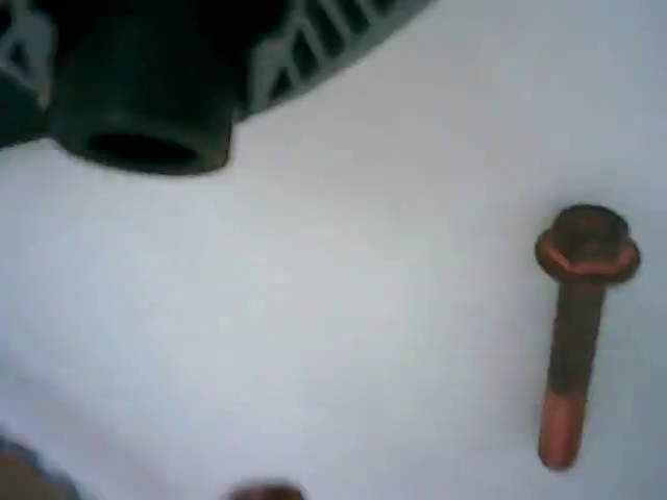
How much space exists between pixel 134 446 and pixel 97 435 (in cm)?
1.5

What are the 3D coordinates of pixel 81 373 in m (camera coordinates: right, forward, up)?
(-0.108, 0.193, -0.050)

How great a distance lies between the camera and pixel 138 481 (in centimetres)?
17.3

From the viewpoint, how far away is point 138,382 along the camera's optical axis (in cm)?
19.6

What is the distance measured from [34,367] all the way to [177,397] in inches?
2.27

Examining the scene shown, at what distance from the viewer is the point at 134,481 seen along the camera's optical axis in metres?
0.173

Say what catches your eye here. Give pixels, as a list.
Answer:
- sleeve (147,119)

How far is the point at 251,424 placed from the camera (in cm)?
19.7

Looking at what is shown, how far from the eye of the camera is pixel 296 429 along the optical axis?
200 mm

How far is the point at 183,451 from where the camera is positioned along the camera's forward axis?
0.604ft

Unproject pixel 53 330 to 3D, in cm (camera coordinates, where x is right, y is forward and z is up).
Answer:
(-12.4, 20.1, -3.4)

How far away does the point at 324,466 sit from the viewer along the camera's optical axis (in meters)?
0.194

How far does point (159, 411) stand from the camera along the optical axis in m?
0.191

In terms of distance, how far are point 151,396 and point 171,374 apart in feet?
0.038

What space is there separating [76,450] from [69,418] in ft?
0.044
